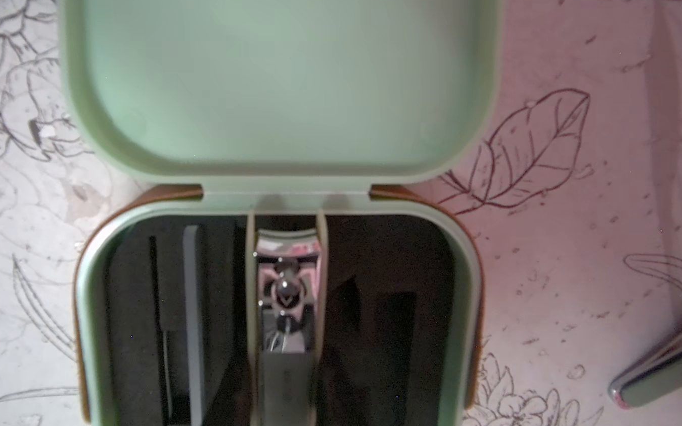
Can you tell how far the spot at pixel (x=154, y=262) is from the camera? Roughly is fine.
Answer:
9 cm
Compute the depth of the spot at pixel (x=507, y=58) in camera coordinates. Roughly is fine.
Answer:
11 cm
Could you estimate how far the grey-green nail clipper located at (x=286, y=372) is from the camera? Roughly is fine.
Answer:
9 cm
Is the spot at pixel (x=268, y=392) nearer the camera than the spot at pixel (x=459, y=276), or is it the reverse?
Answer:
the spot at pixel (x=268, y=392)
